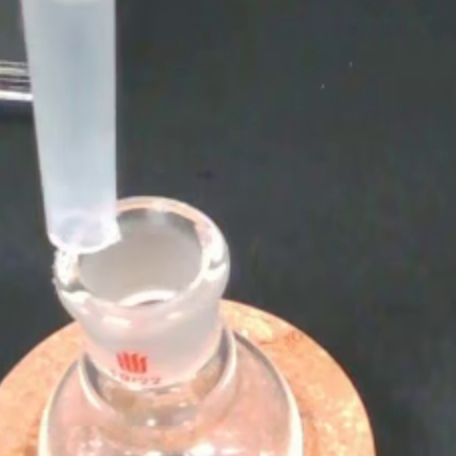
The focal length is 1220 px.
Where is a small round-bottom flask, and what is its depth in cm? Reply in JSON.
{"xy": [171, 431], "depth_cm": 21.1}
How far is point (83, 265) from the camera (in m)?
0.19
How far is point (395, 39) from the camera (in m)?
0.36
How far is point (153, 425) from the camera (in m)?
0.21
